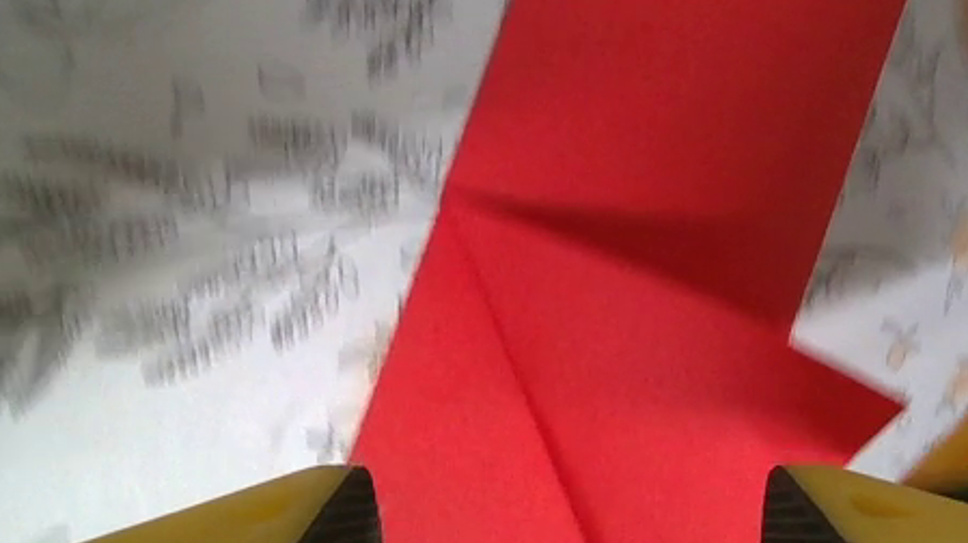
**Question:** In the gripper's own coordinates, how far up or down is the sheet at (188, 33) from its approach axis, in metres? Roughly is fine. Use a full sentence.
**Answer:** The up/down move of the end effector in its own frame that lines it up with the sheet at (188, 33) is 0.04 m up.

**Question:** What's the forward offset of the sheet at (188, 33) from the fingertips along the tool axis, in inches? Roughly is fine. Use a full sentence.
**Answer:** Along the tool axis, the sheet at (188, 33) sits beyond the tool tip by 2 in.

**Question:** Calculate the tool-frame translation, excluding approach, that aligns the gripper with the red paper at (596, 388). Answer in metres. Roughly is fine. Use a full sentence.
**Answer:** To line the gripper up with the red paper at (596, 388) in its own frame, it should move 0.01 m to the right and 0.04 m down.

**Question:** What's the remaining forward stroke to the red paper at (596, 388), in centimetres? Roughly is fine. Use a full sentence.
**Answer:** The approach depth from the fingertips to the red paper at (596, 388) is about 6 cm.

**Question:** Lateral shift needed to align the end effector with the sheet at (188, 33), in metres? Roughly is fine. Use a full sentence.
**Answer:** The off-center distance of the sheet at (188, 33) from the gripper centerline is 0.05 m to the left.

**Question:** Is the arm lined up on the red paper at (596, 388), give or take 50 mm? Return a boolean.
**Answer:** true

